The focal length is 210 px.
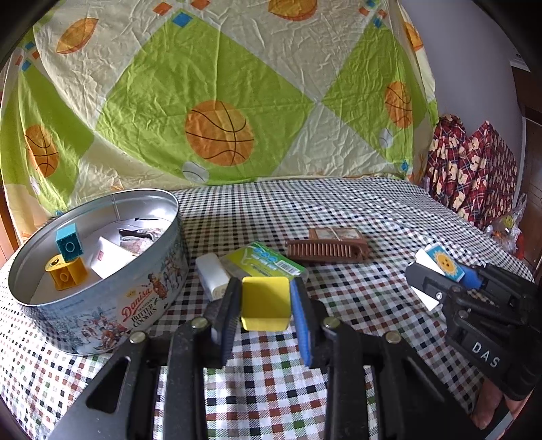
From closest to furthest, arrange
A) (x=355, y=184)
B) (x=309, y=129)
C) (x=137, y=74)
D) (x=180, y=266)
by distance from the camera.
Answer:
(x=180, y=266) → (x=137, y=74) → (x=309, y=129) → (x=355, y=184)

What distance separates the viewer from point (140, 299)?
0.139m

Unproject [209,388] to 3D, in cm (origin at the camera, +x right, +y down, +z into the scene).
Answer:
(-3.8, 10.8, 10.9)

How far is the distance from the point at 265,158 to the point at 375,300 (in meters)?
0.402

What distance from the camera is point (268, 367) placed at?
0.127 m

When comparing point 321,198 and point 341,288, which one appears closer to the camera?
point 341,288

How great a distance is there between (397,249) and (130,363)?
0.313 meters

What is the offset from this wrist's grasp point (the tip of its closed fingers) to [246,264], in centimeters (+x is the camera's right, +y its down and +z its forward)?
(-1.7, -0.3, 6.5)

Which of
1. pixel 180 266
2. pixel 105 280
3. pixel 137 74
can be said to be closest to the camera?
pixel 105 280

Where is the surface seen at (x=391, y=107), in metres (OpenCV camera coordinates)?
(0.384, -0.378, 0.460)

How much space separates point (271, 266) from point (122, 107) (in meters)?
0.456

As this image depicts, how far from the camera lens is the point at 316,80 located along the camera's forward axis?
39.5cm

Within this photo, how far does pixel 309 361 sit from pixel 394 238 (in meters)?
0.286

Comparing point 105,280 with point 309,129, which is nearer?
point 105,280

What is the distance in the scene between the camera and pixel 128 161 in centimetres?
39.9

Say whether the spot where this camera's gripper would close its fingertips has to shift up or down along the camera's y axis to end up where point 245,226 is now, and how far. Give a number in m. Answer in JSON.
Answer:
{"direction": "up", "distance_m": 0.042}

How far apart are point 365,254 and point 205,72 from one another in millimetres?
455

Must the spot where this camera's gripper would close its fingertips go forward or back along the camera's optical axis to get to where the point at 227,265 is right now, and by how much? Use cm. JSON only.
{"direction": "forward", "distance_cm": 6.7}

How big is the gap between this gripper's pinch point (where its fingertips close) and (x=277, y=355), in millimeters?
60

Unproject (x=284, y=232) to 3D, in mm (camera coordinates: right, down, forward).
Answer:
(28, 1, 299)

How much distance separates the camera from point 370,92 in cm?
43.1

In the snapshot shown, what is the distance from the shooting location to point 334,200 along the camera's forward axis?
0.412 m

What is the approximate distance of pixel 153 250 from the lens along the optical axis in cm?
15.0

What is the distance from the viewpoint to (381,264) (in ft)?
0.746

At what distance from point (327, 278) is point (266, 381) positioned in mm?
126

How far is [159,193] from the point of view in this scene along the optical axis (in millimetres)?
273

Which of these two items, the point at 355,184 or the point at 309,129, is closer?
the point at 309,129
